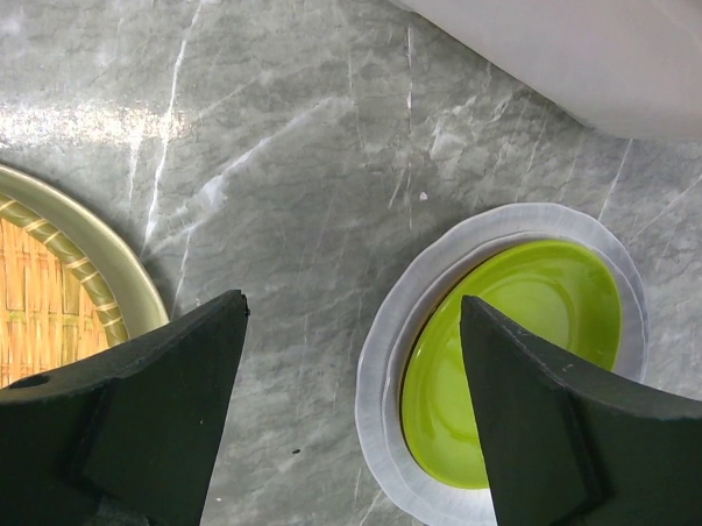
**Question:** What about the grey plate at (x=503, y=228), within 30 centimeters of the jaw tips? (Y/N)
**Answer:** Y.

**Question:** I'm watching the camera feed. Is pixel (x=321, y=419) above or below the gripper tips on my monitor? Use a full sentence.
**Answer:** Pixel (x=321, y=419) appears below the gripper tips in the photo.

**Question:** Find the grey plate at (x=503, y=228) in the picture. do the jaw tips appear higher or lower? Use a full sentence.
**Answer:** In the picture, the jaw tips appear lower than the grey plate at (x=503, y=228).

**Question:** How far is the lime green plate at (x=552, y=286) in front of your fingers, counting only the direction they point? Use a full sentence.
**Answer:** The axial distance from the jaws to the lime green plate at (x=552, y=286) is 6.8 centimeters.

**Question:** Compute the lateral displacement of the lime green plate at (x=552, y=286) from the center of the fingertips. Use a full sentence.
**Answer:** Seen from the wrist camera, the lime green plate at (x=552, y=286) is offset from the fingertips by 10.8 centimeters right.

